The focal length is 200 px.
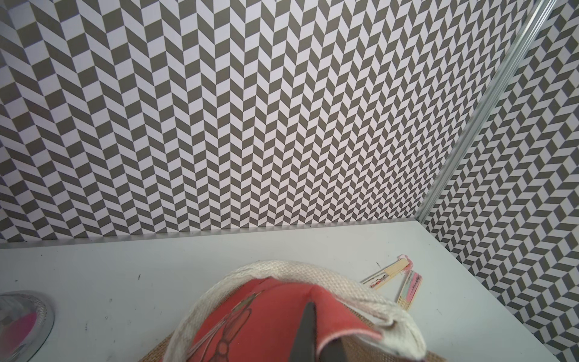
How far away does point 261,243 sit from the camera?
0.547 m

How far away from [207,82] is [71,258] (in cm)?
43.5

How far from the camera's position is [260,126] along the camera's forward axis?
447 mm

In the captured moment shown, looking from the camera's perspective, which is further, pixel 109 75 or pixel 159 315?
pixel 159 315

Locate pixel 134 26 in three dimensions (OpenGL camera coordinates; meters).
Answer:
(-0.261, 0.239, -0.308)

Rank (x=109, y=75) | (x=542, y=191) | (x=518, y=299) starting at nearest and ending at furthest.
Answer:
1. (x=109, y=75)
2. (x=542, y=191)
3. (x=518, y=299)

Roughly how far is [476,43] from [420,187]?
41.3 centimetres

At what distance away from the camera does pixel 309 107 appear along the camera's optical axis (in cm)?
46.1

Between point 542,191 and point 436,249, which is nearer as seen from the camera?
point 542,191

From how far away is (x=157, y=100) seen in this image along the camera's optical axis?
0.364 metres

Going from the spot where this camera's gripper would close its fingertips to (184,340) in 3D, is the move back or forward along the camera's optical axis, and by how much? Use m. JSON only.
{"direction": "forward", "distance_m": 0.049}

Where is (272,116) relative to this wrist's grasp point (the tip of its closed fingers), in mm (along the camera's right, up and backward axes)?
(-72, 208, -349)

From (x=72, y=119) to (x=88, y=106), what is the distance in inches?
1.35

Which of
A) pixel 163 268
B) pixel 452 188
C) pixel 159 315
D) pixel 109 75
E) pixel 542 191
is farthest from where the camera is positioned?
pixel 452 188

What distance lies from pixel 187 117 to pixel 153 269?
307 millimetres

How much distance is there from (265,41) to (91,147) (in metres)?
0.367

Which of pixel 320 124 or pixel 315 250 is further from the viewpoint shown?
pixel 315 250

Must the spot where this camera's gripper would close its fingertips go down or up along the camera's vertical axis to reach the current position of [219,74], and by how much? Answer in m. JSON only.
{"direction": "up", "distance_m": 0.258}

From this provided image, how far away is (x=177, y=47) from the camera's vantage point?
0.336 m

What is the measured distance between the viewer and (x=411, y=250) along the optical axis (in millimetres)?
667

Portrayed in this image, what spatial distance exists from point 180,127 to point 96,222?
0.918ft

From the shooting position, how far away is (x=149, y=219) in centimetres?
47.5

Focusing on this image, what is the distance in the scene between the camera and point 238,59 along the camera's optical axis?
0.372 metres

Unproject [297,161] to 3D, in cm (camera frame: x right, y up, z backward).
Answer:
(-1.8, 7.7, -52.4)

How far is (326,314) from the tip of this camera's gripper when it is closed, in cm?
1.9

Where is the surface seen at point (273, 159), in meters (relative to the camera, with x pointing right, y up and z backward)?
(-0.079, 0.078, -0.499)

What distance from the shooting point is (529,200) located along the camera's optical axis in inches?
21.69
